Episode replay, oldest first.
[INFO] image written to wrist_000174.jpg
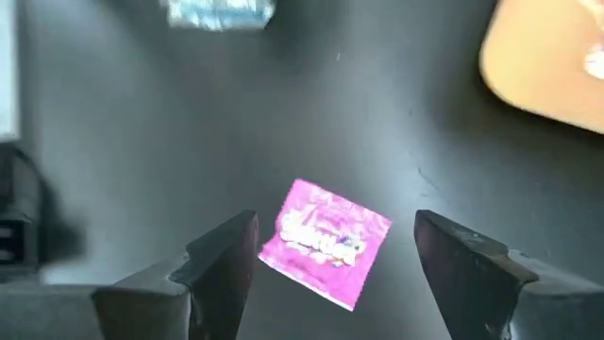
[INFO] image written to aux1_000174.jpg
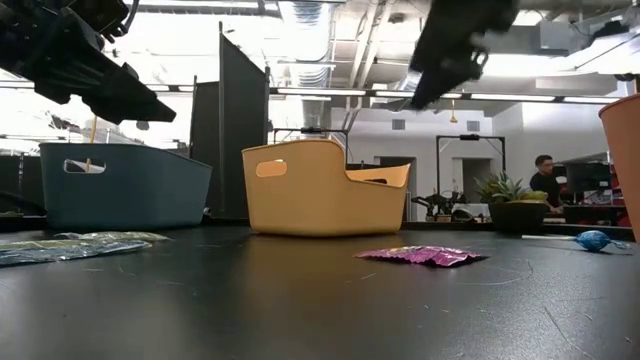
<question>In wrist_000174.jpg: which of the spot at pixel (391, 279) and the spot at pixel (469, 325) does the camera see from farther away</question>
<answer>Comparing the spot at pixel (391, 279) with the spot at pixel (469, 325), the object at greater depth is the spot at pixel (391, 279).</answer>
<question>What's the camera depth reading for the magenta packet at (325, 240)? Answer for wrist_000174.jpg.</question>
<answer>Looking through the camera, the magenta packet at (325, 240) is about 24 centimetres away.</answer>
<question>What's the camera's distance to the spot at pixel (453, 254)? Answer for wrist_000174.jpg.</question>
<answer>The z-distance from the camera to the spot at pixel (453, 254) is 8 centimetres.</answer>
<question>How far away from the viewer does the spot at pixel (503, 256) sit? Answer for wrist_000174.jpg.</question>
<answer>The depth of the spot at pixel (503, 256) is 7 centimetres.</answer>
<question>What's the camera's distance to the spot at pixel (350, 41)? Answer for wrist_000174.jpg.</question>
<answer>From where the picture was taken, the spot at pixel (350, 41) is about 28 centimetres away.</answer>
